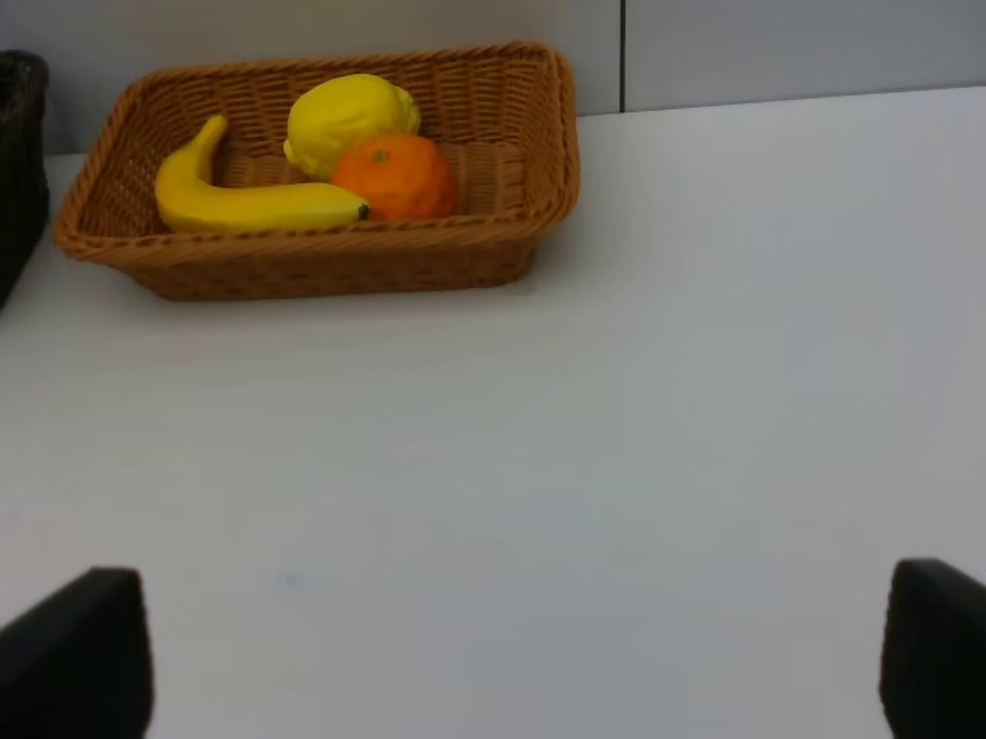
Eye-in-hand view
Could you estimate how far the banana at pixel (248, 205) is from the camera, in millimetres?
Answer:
~540 millimetres
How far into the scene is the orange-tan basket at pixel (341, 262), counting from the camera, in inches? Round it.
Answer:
~21 inches
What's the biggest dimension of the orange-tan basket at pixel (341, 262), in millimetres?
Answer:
~299 millimetres
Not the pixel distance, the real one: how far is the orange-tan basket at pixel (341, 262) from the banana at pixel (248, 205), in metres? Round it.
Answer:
~0.07 metres
